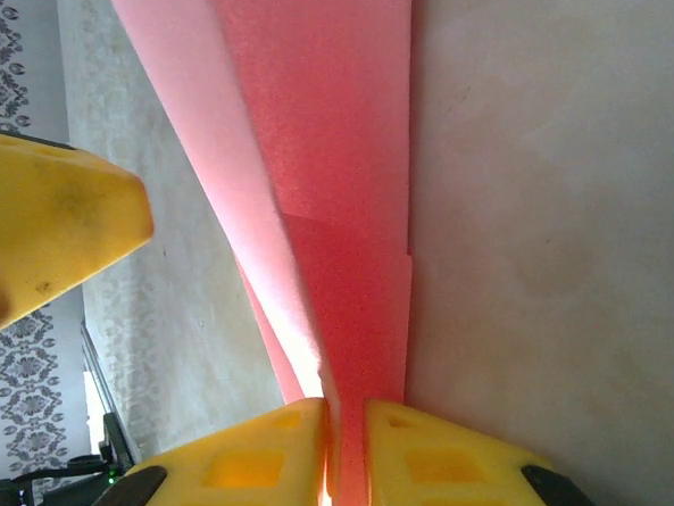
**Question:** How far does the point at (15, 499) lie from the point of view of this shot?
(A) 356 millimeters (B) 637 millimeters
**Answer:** A

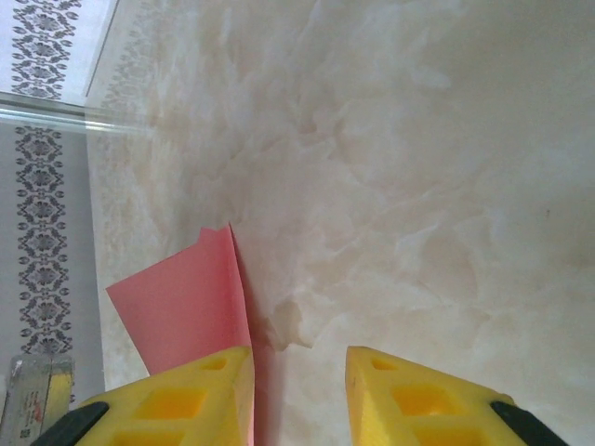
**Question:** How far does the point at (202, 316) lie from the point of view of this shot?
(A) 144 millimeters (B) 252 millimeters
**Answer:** B

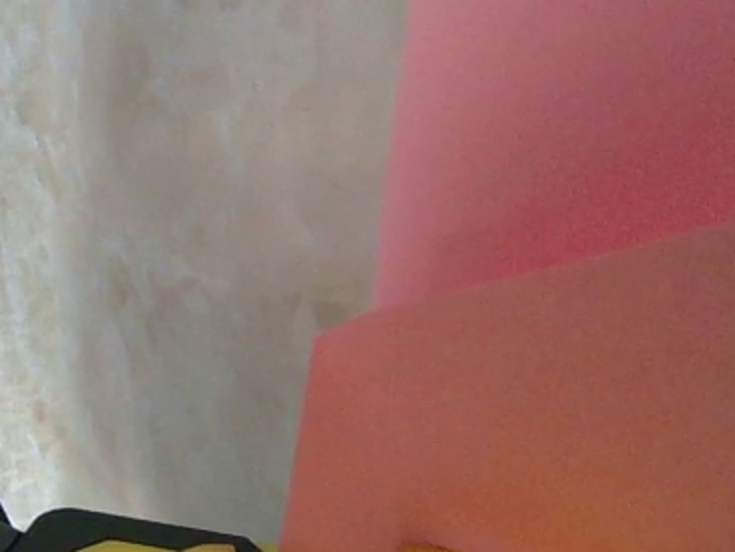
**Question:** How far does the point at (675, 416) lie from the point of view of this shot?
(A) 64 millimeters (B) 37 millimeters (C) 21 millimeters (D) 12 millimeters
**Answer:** A

